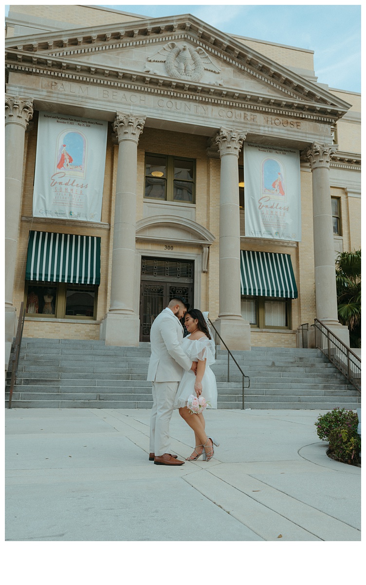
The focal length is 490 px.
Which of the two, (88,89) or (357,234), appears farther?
(357,234)

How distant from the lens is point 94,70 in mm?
18750

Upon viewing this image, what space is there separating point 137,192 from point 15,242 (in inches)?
239

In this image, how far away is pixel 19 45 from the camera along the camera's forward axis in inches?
704

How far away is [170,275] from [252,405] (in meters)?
9.50

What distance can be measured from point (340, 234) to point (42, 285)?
14.5m

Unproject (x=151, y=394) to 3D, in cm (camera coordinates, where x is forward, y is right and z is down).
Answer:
(1264, -82, 260)

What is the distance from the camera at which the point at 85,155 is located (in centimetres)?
1909

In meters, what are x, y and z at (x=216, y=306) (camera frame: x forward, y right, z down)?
(21.14, 1.45, 0.61)

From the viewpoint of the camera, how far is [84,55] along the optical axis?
1903cm

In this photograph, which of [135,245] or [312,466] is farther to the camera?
[135,245]

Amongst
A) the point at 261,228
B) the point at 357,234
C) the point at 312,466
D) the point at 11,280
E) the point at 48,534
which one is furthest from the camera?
the point at 357,234

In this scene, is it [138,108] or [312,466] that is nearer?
[312,466]

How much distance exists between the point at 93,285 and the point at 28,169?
5392 mm

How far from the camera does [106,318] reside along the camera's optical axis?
17.4 meters

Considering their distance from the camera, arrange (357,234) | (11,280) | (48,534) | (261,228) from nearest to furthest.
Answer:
(48,534)
(11,280)
(261,228)
(357,234)

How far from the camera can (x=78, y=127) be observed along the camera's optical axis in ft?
63.4

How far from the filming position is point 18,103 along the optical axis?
17922mm

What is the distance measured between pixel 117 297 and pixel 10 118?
7.51m

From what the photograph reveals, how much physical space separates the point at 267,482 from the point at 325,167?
61.5 ft

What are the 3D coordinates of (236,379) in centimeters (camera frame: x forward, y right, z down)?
(1484, 161, 261)

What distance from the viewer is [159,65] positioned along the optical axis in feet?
64.7

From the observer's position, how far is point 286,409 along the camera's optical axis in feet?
42.1
